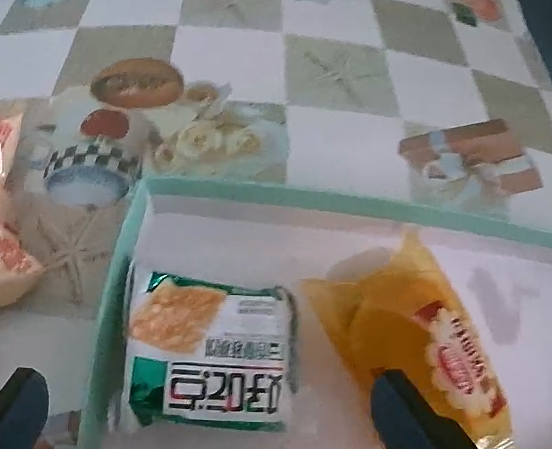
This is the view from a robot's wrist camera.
Operator: Say the depth of point (217, 436).
Robot: 15.5 cm.
Operator: How far away from the viewer does point (292, 425) sit?
Robot: 16.1 cm.
Operator: Is distance camera to point (516, 123) smaller than 50 cm? Return a boolean.
Robot: True
Operator: How far from the camera would you say point (5, 130) is?
Robot: 16.5 cm.
Operator: For this image, determine the depth of point (77, 220).
Robot: 18.4 cm.
Operator: Find the depth of point (14, 322).
Robot: 16.1 cm.
Operator: Measure how far point (87, 253) and point (516, 123) are from each other.
Robot: 27.0 cm.
Operator: distance between point (5, 130) and point (14, 322)?
Robot: 9.1 cm.
